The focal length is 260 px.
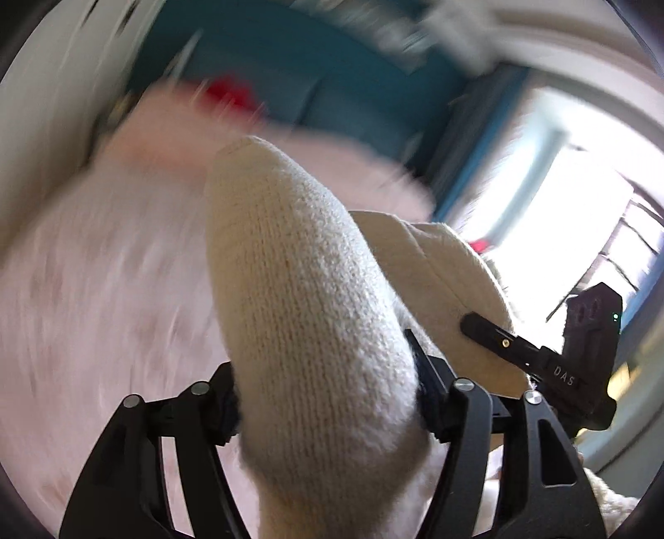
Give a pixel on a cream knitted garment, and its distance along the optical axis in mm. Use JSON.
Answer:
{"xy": [307, 331], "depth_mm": 83}

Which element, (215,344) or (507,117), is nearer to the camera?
(215,344)

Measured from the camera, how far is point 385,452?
0.221 feet

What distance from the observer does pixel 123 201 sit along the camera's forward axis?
1.587ft

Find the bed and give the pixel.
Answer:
(96, 311)

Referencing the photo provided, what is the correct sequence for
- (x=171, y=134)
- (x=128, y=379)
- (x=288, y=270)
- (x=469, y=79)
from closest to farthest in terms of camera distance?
1. (x=288, y=270)
2. (x=128, y=379)
3. (x=171, y=134)
4. (x=469, y=79)

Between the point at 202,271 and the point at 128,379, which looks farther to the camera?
the point at 202,271

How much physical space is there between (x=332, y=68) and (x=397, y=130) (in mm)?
749

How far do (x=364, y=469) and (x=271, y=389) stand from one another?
1.62 inches

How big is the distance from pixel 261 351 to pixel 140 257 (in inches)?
19.16

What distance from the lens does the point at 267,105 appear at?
1.382m

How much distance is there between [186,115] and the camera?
2.542 ft

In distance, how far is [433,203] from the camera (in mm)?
2040

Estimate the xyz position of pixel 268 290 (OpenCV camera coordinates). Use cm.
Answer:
(-2.3, 0.8, 9.0)

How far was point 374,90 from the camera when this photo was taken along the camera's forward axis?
159.4cm

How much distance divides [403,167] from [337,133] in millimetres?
724

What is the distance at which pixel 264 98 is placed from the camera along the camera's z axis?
1349 millimetres

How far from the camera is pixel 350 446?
0.214 feet

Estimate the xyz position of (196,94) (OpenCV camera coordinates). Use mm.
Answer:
(-628, -817, 849)
